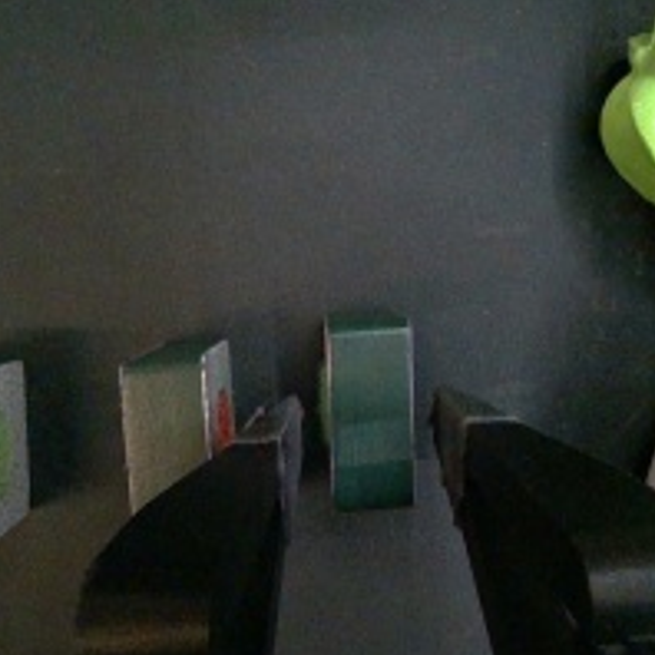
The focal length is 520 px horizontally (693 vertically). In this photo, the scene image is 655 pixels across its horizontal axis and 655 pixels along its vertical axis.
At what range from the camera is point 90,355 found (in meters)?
0.163

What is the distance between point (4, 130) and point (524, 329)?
16.7 cm

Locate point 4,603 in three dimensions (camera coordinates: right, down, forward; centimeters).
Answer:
(-10.4, 6.7, 16.5)

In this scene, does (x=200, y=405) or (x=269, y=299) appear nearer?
(x=200, y=405)

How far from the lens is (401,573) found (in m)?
0.171

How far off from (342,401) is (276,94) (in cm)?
7.7

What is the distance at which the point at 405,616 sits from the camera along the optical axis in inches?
6.76

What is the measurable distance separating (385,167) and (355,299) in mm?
32

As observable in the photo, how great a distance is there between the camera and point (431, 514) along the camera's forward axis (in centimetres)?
17.1

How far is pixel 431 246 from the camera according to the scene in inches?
6.45

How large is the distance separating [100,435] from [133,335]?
26 mm

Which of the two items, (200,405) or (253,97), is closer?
(200,405)

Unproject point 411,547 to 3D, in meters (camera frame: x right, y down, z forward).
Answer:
(0.028, 0.055, 0.171)

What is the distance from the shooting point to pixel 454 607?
0.172m

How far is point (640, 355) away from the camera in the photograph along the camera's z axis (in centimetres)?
16.5

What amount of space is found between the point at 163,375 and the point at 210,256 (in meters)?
0.042

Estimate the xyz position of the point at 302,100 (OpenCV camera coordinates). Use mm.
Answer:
(-8, -52, 161)

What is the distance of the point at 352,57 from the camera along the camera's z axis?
0.528 ft

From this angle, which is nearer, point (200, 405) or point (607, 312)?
point (200, 405)

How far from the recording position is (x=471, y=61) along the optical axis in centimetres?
16.1

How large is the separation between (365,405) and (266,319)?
0.154 feet
